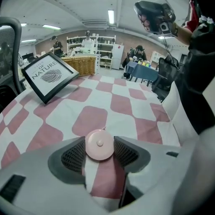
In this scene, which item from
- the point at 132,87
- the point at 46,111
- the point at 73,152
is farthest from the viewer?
the point at 132,87

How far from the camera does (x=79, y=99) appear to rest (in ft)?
0.567

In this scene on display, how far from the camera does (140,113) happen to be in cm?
17.5

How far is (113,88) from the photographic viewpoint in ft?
0.840

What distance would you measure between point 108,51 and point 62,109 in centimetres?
438.3

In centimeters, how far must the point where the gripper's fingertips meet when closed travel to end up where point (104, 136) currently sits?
0.7

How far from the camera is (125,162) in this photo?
0.081 metres

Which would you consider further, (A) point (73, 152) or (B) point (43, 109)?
(B) point (43, 109)

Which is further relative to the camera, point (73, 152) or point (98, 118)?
point (98, 118)

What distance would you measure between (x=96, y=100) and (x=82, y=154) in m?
0.140

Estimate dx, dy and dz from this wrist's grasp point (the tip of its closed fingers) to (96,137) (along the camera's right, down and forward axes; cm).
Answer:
(-1.2, 0.6, 0.2)

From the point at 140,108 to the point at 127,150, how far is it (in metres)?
0.145

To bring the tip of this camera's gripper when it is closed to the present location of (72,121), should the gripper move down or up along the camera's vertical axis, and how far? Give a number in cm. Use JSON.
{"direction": "up", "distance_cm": 2.1}

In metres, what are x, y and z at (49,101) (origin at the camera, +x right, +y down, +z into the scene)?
(-0.172, -0.018, 0.144)

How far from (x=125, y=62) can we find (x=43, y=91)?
2998mm

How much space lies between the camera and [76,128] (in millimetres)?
112

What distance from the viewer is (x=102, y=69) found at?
3.109 m

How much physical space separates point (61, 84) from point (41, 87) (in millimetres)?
67

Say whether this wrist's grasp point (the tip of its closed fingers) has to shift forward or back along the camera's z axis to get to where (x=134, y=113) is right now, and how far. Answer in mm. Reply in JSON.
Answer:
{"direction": "forward", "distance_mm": 60}

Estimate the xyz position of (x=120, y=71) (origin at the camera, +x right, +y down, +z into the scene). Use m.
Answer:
(0.836, -2.139, 3.498)

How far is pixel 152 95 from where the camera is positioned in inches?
10.87

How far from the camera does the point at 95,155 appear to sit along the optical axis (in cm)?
9.8

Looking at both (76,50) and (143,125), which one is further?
(76,50)

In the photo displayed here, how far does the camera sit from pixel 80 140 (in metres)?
0.094

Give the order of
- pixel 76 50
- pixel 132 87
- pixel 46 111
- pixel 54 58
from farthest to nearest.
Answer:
pixel 76 50
pixel 132 87
pixel 54 58
pixel 46 111

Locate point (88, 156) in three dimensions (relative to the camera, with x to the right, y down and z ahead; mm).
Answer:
(-34, 97, 101)

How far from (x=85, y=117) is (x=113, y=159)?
103 millimetres
